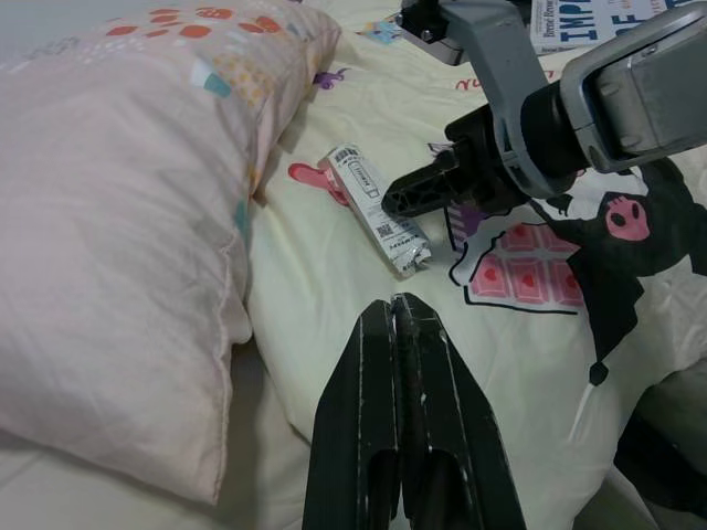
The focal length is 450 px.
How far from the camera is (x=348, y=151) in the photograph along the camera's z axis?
14.54 inches

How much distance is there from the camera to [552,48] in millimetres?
541

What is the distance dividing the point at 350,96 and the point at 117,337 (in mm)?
425

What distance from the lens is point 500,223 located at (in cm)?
32.0

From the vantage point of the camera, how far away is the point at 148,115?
0.296 metres

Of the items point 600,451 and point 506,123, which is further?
point 600,451

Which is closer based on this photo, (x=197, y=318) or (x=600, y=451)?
(x=197, y=318)

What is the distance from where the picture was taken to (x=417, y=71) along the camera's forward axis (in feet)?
1.854

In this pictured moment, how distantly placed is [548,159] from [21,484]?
0.342 m

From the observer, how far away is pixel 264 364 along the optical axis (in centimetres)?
27.8

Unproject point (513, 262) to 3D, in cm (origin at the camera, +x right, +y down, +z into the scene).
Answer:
(10.4, 0.1, 30.2)

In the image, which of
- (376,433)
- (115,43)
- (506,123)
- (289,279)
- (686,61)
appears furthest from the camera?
(115,43)

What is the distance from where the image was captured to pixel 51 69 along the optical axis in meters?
0.362

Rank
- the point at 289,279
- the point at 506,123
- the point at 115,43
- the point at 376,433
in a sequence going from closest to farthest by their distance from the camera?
the point at 376,433 → the point at 506,123 → the point at 289,279 → the point at 115,43

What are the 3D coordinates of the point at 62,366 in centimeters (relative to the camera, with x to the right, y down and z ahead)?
(-12.7, 4.5, 18.9)

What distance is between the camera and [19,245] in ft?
0.700

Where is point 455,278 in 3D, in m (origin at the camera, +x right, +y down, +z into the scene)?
(0.063, 0.012, 0.292)

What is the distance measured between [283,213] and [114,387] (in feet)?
0.622

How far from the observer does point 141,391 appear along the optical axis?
186mm

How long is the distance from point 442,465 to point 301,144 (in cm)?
42.8

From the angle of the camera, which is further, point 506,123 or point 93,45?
point 93,45

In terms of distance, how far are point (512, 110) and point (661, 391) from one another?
27.7cm

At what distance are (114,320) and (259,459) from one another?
11.3 centimetres
